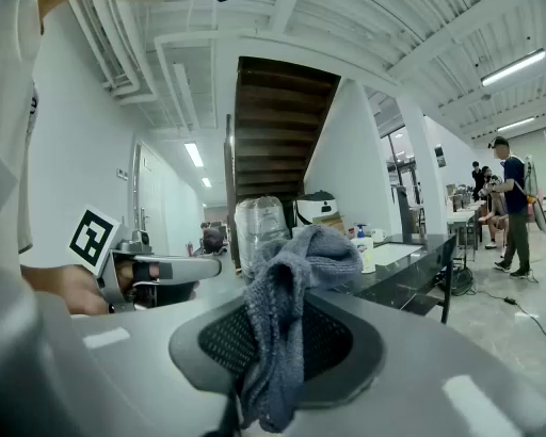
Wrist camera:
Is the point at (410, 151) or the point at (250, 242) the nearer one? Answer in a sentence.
From the camera's viewpoint, the closer of the point at (410, 151) and the point at (250, 242) is the point at (250, 242).
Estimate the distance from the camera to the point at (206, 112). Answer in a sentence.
In camera coordinates, the point at (206, 112) has a depth of 1.98 meters.
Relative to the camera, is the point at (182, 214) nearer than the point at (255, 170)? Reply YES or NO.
NO
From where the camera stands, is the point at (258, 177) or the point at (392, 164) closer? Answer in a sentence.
For the point at (258, 177) versus the point at (392, 164), closer to the camera is the point at (258, 177).
